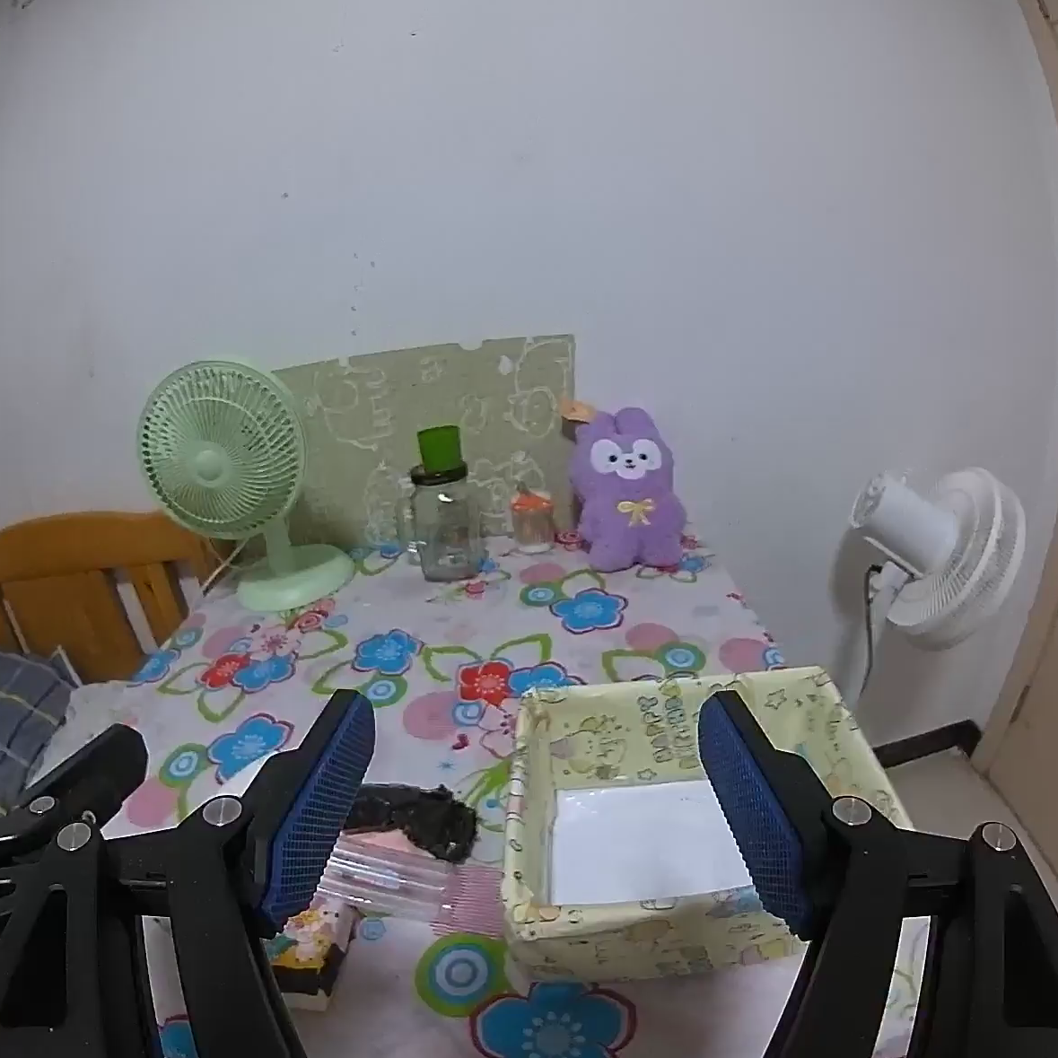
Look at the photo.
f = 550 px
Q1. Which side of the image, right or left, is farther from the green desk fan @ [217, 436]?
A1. Right

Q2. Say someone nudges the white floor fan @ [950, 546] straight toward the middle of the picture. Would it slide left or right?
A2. Left

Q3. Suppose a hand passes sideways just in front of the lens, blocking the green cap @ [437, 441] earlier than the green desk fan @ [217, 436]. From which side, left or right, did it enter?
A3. Right

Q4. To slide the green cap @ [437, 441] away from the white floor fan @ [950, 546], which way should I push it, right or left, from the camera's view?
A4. Left

